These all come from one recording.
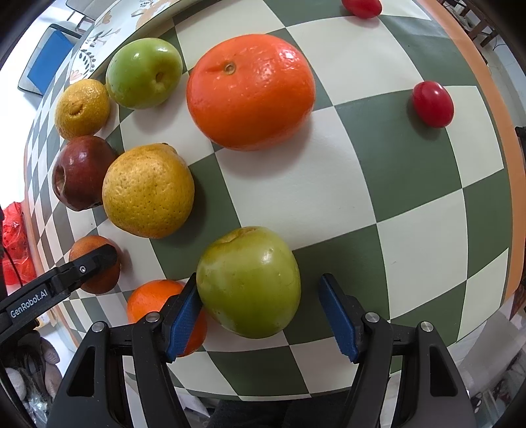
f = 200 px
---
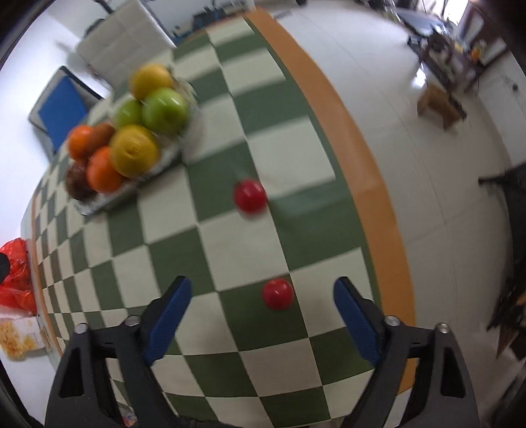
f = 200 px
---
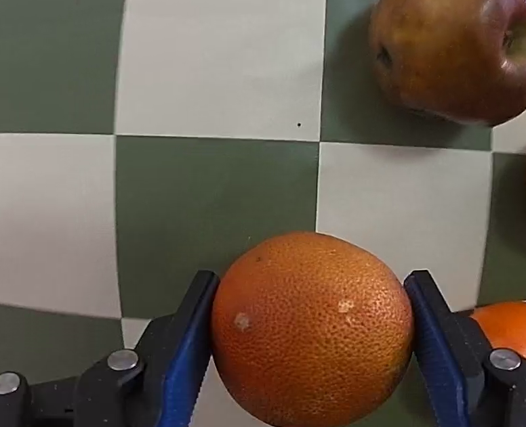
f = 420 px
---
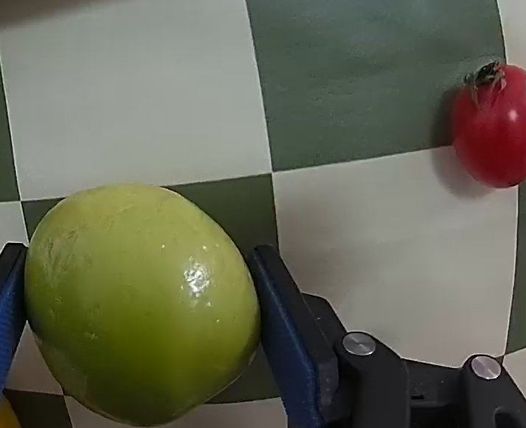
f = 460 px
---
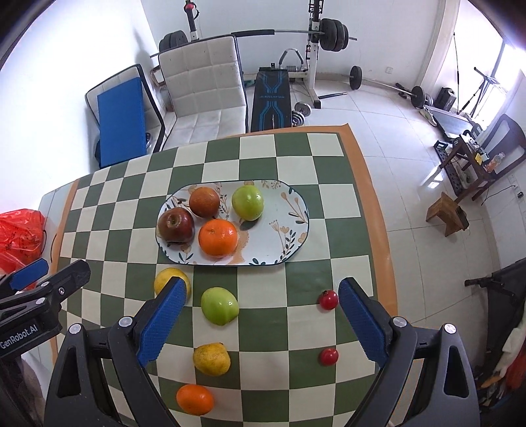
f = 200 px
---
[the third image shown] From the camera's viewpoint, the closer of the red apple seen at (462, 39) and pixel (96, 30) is the red apple seen at (462, 39).
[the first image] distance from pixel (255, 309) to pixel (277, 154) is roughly 3.1 inches
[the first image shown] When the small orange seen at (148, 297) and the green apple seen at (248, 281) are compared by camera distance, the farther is the small orange.
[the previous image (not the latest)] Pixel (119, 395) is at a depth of 3.4 inches.
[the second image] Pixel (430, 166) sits 31.0 inches from the camera.
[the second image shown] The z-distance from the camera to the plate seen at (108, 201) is 8.4 inches.
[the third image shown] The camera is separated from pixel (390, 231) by 6.6 inches.
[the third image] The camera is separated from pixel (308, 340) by 3.4 inches.
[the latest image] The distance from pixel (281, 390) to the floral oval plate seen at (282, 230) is 10.9 inches.
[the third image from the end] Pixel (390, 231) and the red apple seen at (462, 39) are 3.4 inches apart.
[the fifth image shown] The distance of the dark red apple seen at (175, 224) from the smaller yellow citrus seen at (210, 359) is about 8.3 inches.
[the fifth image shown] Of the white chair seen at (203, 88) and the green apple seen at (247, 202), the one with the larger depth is the white chair.
